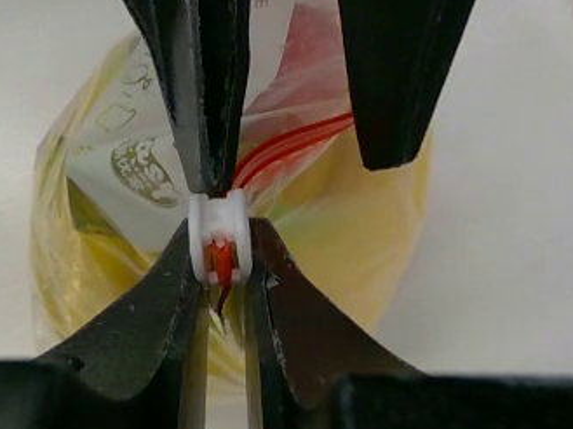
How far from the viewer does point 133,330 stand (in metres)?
0.087

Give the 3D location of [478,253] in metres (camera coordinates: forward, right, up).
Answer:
(0.426, 0.116, -0.023)

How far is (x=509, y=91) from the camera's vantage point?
1.567 feet

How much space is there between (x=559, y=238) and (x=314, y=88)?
312 millimetres

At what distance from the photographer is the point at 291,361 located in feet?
0.255

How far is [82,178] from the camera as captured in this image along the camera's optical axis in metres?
0.178

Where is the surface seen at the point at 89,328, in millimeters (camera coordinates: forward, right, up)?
(88, -25, -14)

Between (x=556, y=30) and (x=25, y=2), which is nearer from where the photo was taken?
(x=25, y=2)

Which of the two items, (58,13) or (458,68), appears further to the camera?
(458,68)

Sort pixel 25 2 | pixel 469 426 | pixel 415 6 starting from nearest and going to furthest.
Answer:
pixel 469 426, pixel 415 6, pixel 25 2

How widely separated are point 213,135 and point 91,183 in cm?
7.6

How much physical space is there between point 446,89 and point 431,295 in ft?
0.480

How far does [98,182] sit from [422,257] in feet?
0.910

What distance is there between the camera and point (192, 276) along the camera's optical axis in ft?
0.361

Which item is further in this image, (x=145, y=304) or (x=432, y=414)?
(x=145, y=304)

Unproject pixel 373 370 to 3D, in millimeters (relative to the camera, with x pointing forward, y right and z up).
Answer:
(76, 9, -16)

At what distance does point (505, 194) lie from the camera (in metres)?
0.445

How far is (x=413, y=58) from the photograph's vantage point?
11.5 centimetres

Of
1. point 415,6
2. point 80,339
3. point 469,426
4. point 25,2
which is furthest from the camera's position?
point 25,2

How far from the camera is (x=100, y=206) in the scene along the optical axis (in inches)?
7.04

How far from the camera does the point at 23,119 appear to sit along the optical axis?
405mm

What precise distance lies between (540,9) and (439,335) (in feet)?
0.885

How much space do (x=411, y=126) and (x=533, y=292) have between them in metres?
0.332
